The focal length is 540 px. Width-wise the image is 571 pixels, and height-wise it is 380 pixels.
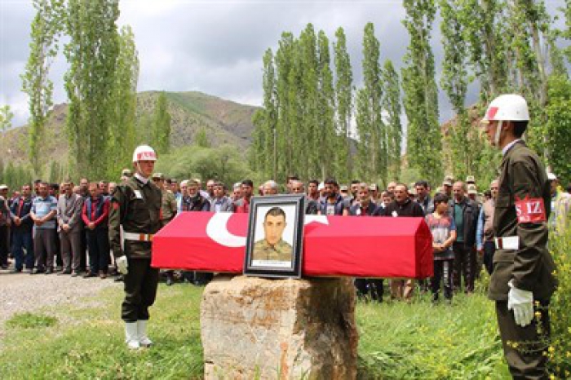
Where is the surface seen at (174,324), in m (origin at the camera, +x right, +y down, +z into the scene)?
(-1.46, 1.77, 7.12)

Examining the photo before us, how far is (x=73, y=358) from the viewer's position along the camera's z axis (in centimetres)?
511

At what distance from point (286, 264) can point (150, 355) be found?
1.92 m

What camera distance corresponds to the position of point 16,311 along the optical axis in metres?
8.96

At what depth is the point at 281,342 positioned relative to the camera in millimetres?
4203

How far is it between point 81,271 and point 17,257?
2.24 m

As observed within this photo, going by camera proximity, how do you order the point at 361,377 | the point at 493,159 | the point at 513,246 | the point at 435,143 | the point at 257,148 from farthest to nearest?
the point at 257,148
the point at 435,143
the point at 493,159
the point at 361,377
the point at 513,246

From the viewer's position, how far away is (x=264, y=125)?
143 ft

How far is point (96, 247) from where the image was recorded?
1260 centimetres

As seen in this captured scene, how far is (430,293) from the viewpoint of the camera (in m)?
8.33

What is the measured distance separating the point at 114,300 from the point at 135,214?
4107 mm

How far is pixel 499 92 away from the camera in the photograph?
18.9 metres

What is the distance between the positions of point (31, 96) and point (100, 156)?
13.5 ft

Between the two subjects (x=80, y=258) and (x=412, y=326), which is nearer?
(x=412, y=326)

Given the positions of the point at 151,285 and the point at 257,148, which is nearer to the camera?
the point at 151,285

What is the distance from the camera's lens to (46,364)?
513 centimetres

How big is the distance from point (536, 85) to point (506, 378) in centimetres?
1576

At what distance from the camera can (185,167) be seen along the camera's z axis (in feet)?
140

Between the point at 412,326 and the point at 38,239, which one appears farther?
the point at 38,239

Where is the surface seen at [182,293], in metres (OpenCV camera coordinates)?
(-1.88, 1.90, 9.91)

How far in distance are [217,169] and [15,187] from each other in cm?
4410

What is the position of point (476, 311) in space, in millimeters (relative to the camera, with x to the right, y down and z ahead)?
(2131, 1350, 6059)

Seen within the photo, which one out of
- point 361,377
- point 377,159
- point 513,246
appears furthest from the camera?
point 377,159
